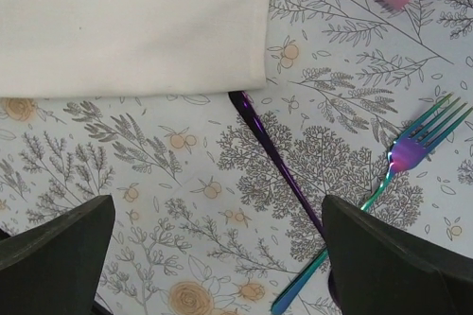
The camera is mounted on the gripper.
How far from the tips of my gripper is the cloth located at (45, 11), in inches? No need to be exact. -> 8
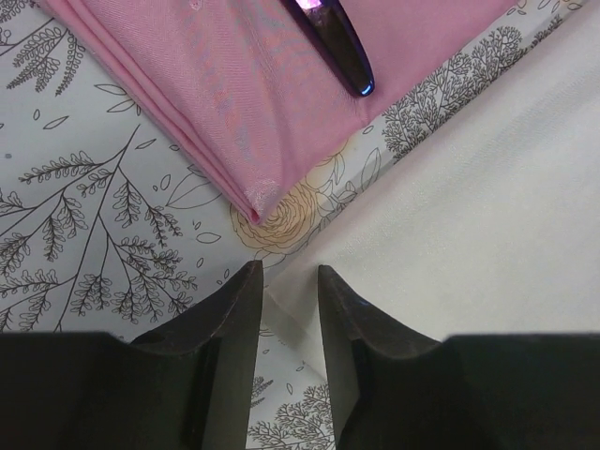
How far from the tips of my gripper is the napkin located at (473, 239), in inches? No need to be exact. -> 4
